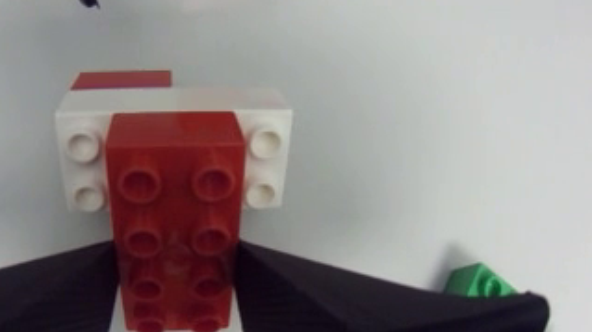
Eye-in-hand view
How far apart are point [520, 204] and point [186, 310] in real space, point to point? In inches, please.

The distance is about 6.1 in.

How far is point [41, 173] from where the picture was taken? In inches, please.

About 5.3 in.

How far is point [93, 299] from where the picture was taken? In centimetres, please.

Point [93, 299] sits about 7.5 cm away.

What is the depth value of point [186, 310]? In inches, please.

Close to 4.4 in.

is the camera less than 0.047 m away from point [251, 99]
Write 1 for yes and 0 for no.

0

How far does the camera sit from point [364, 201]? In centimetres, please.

Estimated at 16.1 cm.

